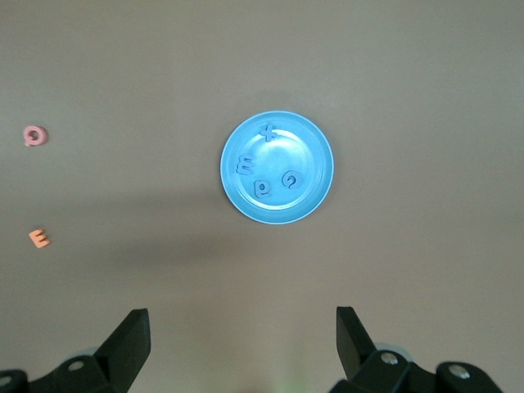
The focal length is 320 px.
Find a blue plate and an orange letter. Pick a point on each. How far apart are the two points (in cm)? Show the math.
Blue plate: pixel (307, 156), depth ≈ 56.6 cm
Orange letter: pixel (38, 237), depth ≈ 56.9 cm
Gap in the image plane ≈ 50.8 cm
Depth gap = 56.9 - 56.6 = 0.3 cm
Straight-line distance = √(gap in the image plane² + depth gap²) = √(50.8² + 0.3²) = 50.8 cm
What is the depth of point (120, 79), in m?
0.535
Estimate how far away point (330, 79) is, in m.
0.549
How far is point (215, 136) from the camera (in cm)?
55.9
